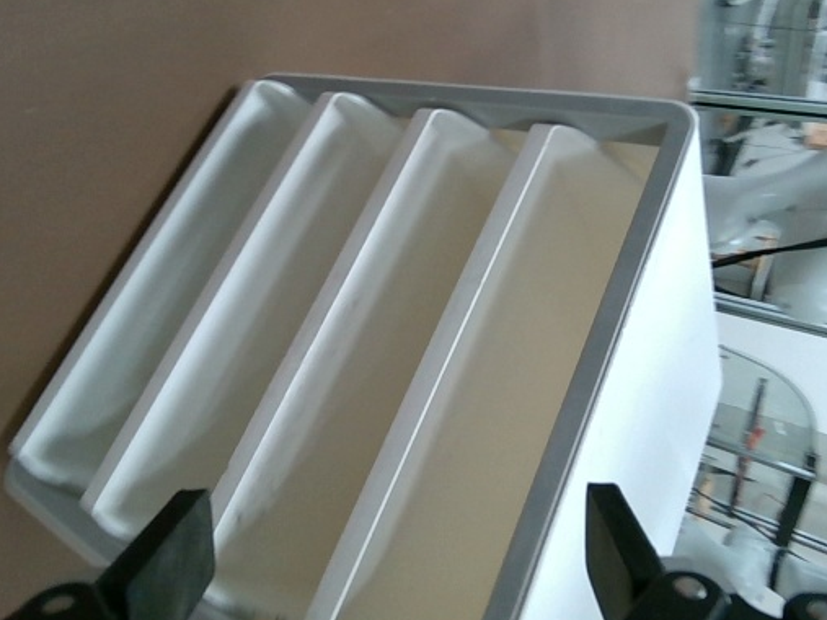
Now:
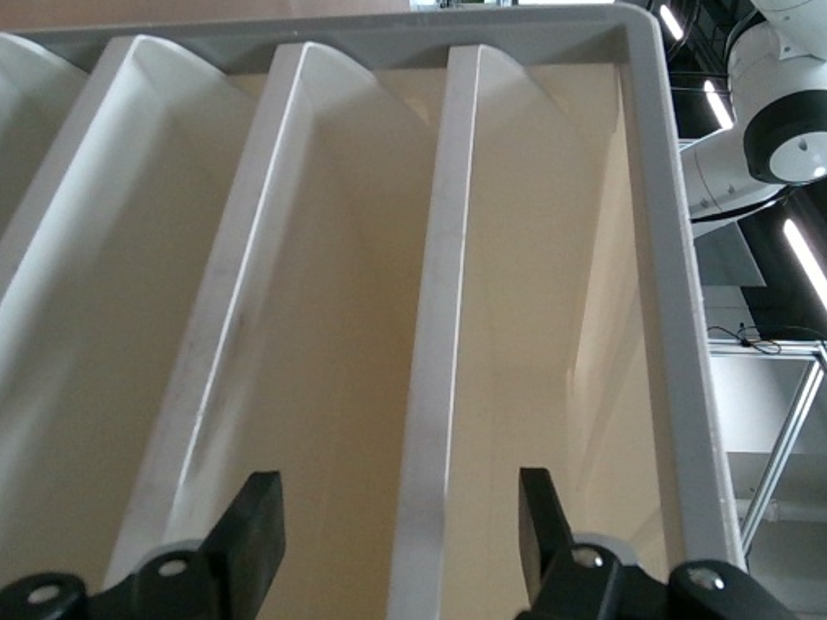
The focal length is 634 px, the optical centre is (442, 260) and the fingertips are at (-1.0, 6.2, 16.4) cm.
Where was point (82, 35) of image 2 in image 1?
[317, 82]
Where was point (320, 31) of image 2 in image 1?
[450, 100]
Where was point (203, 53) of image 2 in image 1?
[379, 103]
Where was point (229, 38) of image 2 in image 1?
[394, 97]
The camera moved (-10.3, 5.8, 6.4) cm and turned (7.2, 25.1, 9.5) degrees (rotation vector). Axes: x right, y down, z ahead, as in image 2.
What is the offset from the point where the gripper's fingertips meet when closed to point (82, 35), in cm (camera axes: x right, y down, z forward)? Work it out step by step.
In image 1: (317, 82)
Lens distortion: small
Without the rotation = (317, 82) rotated by (-7.2, -25.1, -9.5) degrees = (-42, 190)
Shift in y = 190 - 35 = 155 px
Pixels from centre = 190 - 260 = -70 px
Depth = (focal length * move down - pixels from centre * move ahead) / shift = (634 * 5.8 - (-70) * 6.4) / 155 = (3677.2 - (-448)) / 155 = 4125.2 / 155 = 26.6 cm
Right of the camera: about -15.3 cm
Down from the camera: about -9.6 cm
From the fingertips = (right, down, depth) - fingertips = (-15.3, -9.6, 26.6) - (-1.0, 6.2, 16.4) = (-14.3, -15.8, 10.2) cm
Between the fingers? no
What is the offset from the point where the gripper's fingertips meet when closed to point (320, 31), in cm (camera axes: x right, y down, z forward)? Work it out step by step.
In image 1: (450, 100)
Lens distortion: small
Without the rotation = (450, 100) rotated by (-7.2, -25.1, -9.5) degrees = (136, 197)
Shift in x = 136 - 320 = -184 px
Pixels from centre = 136 - 442 = -306 px
Depth = (focal length * move right - pixels from centre * move ahead) / shift = (634 * (-10.3) - (-306) * 6.4) / (-184) = (-6530.2 - (-1958.4)) / (-184) = -4571.8 / (-184) = 24.8 cm
Right of the camera = (x - centre x) * depth / focal length = (320 - 442) * 24.8 / 634 = -4.8 cm
Down from the camera = (y - centre y) * depth / focal length = (31 - 260) * 24.8 / 634 = -9.0 cm
From the fingertips = (right, down, depth) - fingertips = (-4.8, -9.0, 24.8) - (-1.0, 6.2, 16.4) = (-3.8, -15.2, 8.4) cm
Between the fingers? no
